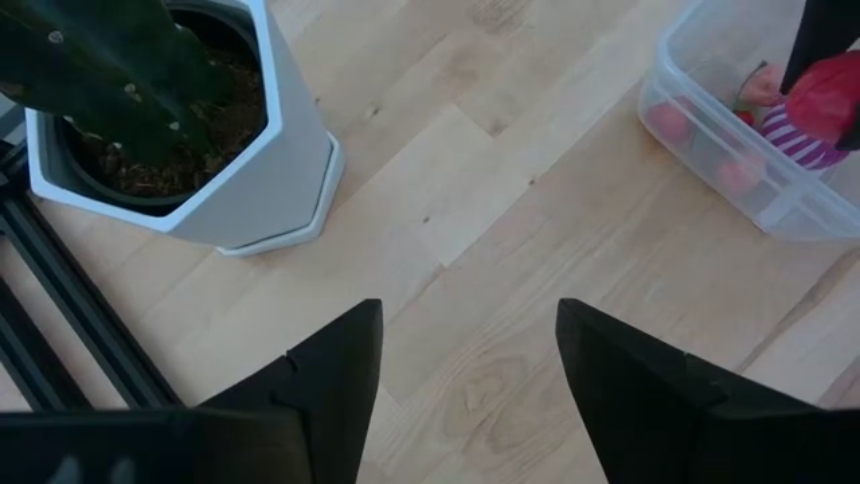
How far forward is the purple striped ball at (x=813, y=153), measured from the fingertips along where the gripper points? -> 19.0cm
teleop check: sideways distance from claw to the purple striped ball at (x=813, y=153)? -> 23.8cm right
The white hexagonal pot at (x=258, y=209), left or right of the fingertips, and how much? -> 11.3cm left
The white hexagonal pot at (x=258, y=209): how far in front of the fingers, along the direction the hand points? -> 14.9cm
